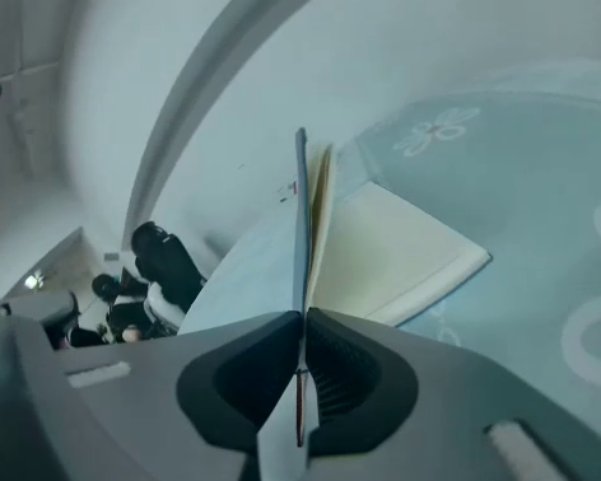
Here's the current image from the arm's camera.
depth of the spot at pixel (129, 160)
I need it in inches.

38.5 inches

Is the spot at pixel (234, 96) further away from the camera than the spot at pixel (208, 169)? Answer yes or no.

no

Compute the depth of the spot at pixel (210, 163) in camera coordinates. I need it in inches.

39.9 inches

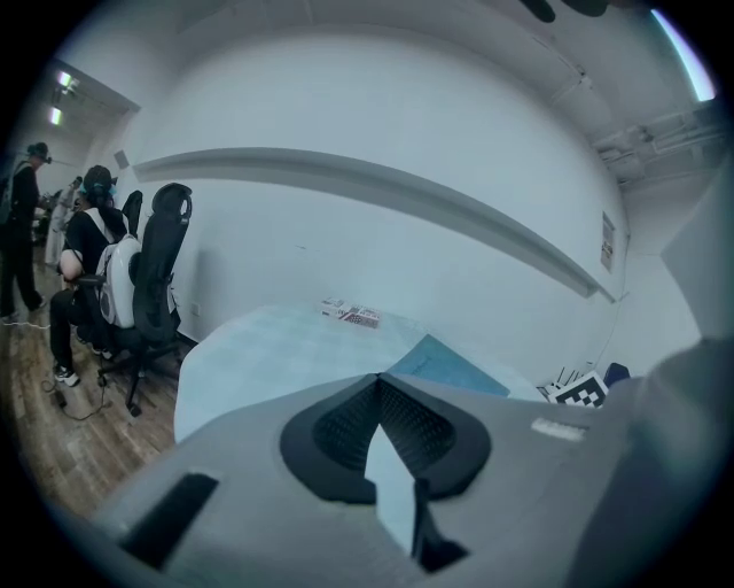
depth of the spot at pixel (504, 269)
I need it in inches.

38.5 inches

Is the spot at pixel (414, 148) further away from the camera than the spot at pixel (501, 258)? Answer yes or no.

no

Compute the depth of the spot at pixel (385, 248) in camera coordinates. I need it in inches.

37.2 inches

